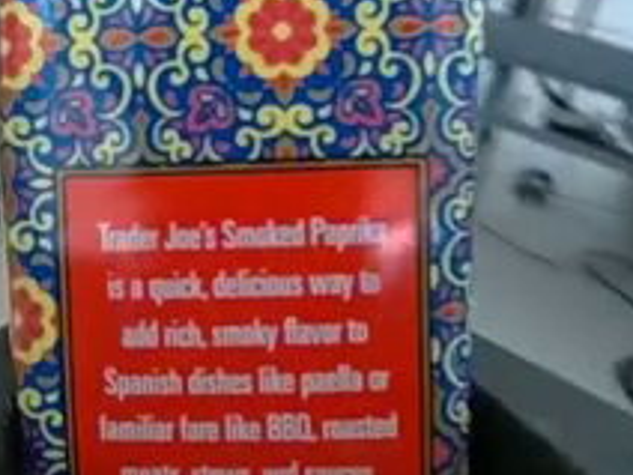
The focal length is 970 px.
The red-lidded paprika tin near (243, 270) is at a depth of 7.6 cm.
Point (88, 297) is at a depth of 7.5 cm.
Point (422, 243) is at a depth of 7.7 cm.
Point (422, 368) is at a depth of 7.9 cm.
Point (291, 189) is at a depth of 7.5 cm.
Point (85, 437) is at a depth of 7.7 cm.
